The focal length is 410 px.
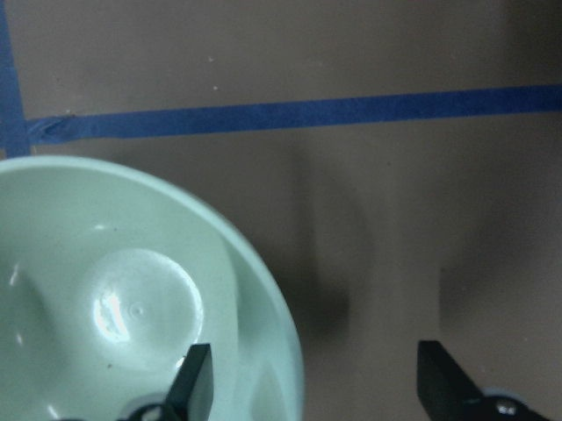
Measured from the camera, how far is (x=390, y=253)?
0.545ft

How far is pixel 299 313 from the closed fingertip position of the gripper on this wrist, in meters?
0.020

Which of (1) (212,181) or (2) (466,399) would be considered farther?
(1) (212,181)

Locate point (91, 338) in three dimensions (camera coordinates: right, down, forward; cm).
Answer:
(-8.2, 5.5, 17.0)

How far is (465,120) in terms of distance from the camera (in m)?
0.157

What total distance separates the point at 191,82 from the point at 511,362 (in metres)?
0.177

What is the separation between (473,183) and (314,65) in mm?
78

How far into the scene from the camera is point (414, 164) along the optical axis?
0.160 meters

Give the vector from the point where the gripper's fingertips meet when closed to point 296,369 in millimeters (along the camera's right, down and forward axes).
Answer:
(-8, -15, -48)

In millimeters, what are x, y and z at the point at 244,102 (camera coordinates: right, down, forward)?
(-16, -41, 157)

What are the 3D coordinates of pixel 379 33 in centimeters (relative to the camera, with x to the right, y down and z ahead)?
(3.5, -6.5, 15.2)

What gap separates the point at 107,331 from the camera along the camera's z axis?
0.169 m

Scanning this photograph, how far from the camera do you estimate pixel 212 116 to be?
158 mm

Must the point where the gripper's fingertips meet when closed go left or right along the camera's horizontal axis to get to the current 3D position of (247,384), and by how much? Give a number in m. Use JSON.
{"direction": "left", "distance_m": 0.024}

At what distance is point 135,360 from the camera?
17.1 cm

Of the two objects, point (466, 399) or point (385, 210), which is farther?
point (385, 210)

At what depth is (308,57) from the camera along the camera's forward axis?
15.3cm

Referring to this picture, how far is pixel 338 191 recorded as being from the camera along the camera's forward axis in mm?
162

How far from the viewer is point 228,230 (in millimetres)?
117

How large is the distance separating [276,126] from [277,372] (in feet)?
0.293

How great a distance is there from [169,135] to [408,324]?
0.125 m

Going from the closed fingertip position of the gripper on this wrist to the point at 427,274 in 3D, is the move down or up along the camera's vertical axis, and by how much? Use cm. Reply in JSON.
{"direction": "up", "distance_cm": 3.2}

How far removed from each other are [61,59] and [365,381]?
0.593 ft

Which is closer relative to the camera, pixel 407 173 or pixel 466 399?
pixel 466 399
